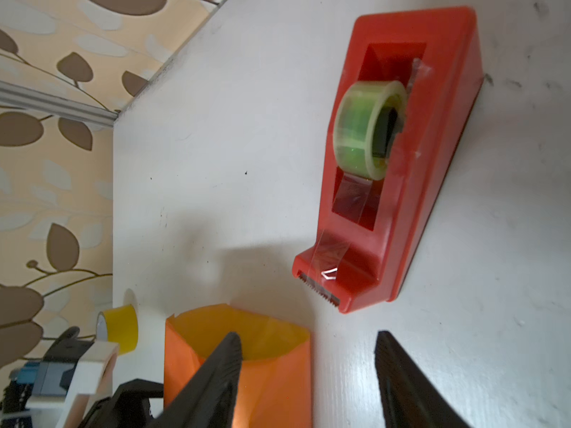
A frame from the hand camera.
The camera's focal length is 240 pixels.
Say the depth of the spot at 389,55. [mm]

Its depth is about 118 mm.

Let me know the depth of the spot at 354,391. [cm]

Its depth is about 19.3 cm.

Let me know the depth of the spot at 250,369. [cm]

Maybe 17.4 cm.

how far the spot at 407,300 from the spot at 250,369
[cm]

About 12.0 cm.

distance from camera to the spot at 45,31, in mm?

It's 436 mm away.

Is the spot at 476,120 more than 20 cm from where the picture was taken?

nope

